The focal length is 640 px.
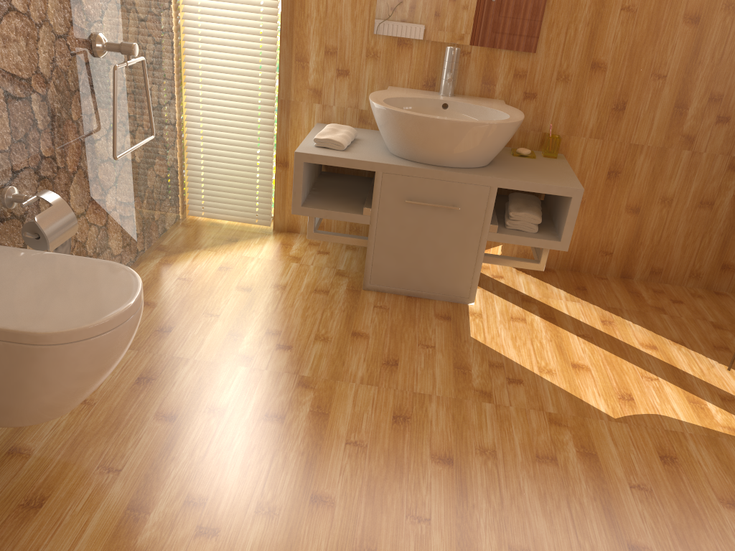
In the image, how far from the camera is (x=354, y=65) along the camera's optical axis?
2.82m

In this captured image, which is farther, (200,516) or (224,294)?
(224,294)

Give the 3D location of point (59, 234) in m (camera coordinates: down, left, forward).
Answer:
(-0.11, 0.87, 1.80)

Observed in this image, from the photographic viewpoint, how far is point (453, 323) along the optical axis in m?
2.57

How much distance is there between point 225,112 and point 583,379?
1953 mm

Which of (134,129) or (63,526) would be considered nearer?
(63,526)

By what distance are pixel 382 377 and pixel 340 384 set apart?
0.15 meters

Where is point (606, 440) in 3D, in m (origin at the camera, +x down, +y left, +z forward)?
(0.52, -0.76, 2.02)

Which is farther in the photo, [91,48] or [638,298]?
[638,298]

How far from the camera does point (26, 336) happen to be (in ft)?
4.45

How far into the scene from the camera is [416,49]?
2.76 metres

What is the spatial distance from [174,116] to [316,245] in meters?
0.88

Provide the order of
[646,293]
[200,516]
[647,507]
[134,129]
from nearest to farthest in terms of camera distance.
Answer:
[200,516] < [647,507] < [134,129] < [646,293]

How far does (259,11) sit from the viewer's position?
2.76m

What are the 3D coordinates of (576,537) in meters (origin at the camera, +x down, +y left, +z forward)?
(0.68, -0.54, 1.66)

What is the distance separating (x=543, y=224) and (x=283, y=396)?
4.44ft

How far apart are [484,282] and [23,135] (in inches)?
76.3

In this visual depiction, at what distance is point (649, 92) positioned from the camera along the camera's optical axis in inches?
108

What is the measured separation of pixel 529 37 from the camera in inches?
106

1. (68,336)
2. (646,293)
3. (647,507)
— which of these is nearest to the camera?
(68,336)

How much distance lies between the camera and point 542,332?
258cm

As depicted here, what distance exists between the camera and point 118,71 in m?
2.32

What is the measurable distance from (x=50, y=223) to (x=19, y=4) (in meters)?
0.59
